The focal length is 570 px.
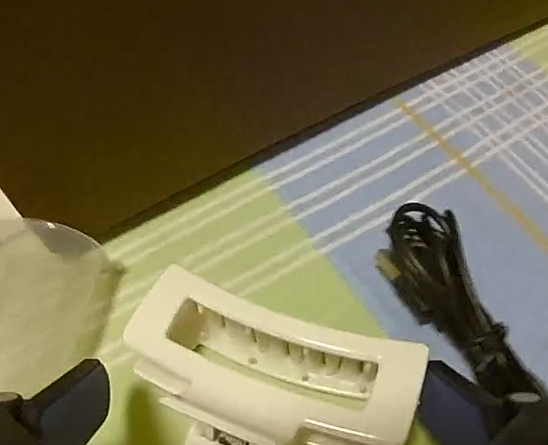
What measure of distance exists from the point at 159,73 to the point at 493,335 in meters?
0.129

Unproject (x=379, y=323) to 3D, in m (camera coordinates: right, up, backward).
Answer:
(0.035, -0.033, -0.182)

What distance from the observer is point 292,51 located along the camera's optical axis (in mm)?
190

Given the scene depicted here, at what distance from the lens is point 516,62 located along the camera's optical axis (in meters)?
0.247

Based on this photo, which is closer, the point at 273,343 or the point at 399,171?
the point at 273,343

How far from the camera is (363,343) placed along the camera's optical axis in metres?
0.141

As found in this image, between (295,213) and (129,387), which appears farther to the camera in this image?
(295,213)

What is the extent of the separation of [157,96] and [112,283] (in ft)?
0.236

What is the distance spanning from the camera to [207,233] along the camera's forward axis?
0.689 ft

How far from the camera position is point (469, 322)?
0.536ft

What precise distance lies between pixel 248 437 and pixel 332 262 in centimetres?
7.6

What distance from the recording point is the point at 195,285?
160mm

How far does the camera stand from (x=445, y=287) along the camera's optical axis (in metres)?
0.169

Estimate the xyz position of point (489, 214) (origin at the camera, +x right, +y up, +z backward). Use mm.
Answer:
(81, 3, -201)

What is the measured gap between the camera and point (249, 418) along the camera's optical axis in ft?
0.451

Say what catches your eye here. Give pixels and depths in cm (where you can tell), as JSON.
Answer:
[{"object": "brown open box", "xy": [250, 1], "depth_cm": 16.5}, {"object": "coiled black cable", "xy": [439, 273]}, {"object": "clear plastic cup", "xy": [23, 303]}, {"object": "white plastic holder", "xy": [280, 379]}]

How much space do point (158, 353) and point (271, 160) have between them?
0.339 ft

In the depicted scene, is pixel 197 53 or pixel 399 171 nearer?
pixel 197 53
